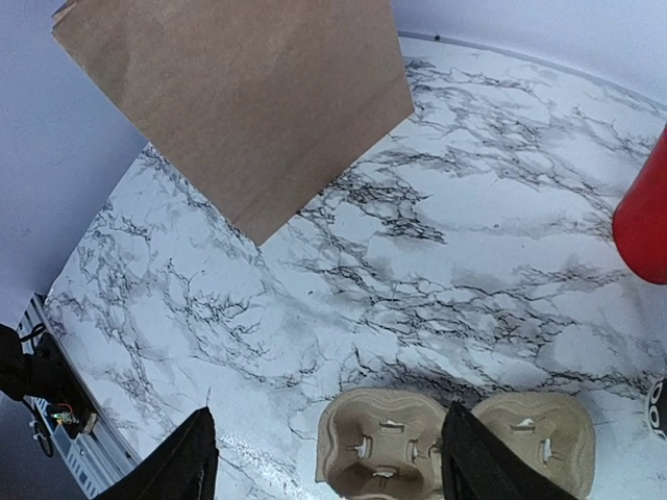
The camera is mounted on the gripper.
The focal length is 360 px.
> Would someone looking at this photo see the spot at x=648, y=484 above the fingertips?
no
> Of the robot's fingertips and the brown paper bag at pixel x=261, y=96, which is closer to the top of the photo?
the brown paper bag at pixel x=261, y=96
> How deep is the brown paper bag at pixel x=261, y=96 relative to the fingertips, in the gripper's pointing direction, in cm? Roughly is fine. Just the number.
25
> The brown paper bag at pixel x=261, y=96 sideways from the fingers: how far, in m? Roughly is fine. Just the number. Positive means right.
-0.05
